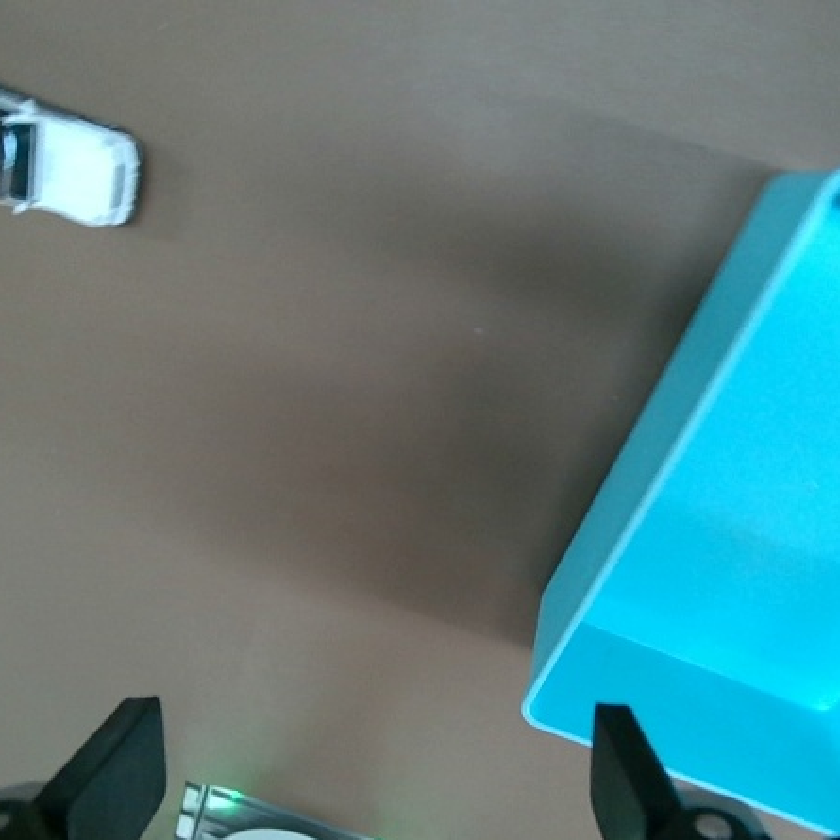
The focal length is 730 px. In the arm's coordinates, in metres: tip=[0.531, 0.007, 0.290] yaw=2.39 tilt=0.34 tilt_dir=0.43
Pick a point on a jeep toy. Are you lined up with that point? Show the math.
Jeep toy: pixel (4, 142)
Where the gripper would land: (474, 352)
Error right in the image ≈ -0.236 m
Error up in the image ≈ 0.116 m
Image right, in the arm's axes = (cos(yaw), sin(yaw)) = (cos(2.39), sin(2.39)) = (-0.731, 0.683)
Image up, in the arm's axes = (-sin(yaw), cos(yaw)) = (-0.683, -0.731)
Move = error right × image right + error up × image up = -0.236 × (-0.731, 0.683) + 0.116 × (-0.683, -0.731) = (0.093, -0.246) m
New position = tip + move = (0.531, 0.007) + (0.093, -0.246) = (0.624, -0.239) m
Length of the move = √(0.093² + (-0.246)²) = 0.263 m
Lined up (within 0.02 m)? 0.263 ≥ 0.02, so no
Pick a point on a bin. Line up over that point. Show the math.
Bin: pixel (710, 474)
Where the gripper would land: (474, 352)
Error right in the image ≈ 0.145 m
Error up in the image ≈ -0.071 m
Image right, in the arm's axes = (cos(yaw), sin(yaw)) = (cos(2.39), sin(2.39)) = (-0.731, 0.683)
Image up, in the arm's axes = (-sin(yaw), cos(yaw)) = (-0.683, -0.731)
Move = error right × image right + error up × image up = 0.145 × (-0.731, 0.683) + (-0.071) × (-0.683, -0.731) = (-0.058, 0.151) m
New position = tip + move = (0.531, 0.007) + (-0.058, 0.151) = (0.473, 0.158) m
Length of the move = √((-0.058)² + 0.151²) = 0.162 m
Lined up before the move (within 0.02 m)? 0.162 ≥ 0.02, so no
